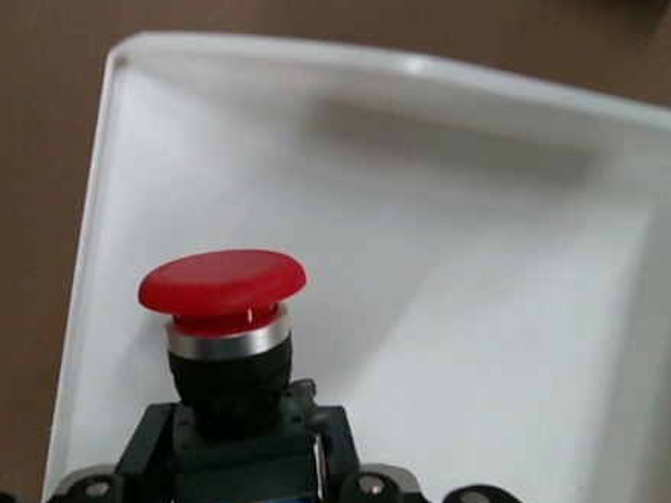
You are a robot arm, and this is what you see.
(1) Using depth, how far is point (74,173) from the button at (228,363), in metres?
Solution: 0.226 metres.
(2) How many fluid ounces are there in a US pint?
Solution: There are 16 US fluid ounces in a US pint.
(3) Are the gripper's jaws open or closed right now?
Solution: The jaws look closed around an object.
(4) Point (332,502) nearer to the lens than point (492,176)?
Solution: Yes.
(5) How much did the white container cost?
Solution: I can't tell its price from a photo.
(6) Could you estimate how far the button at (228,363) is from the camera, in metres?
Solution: 0.132 metres.
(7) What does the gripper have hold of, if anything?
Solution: a red mushroom-style push button
